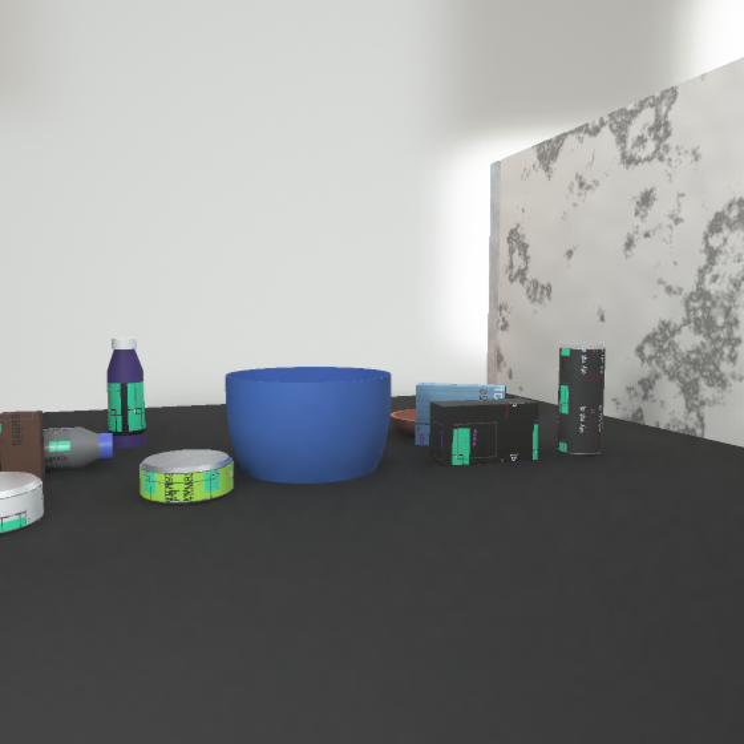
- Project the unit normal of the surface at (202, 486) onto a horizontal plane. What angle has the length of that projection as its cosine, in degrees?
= 0
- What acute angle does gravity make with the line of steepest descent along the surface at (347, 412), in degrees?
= 3
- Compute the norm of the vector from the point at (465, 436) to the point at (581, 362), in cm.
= 16.7
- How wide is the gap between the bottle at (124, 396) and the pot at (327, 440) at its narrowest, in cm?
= 16.4
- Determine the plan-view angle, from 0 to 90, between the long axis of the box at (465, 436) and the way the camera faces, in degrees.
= 74
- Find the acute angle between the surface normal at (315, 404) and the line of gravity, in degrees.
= 89
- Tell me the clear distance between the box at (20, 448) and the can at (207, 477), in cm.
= 12.3
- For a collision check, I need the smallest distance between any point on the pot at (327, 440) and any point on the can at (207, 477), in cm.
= 2.7
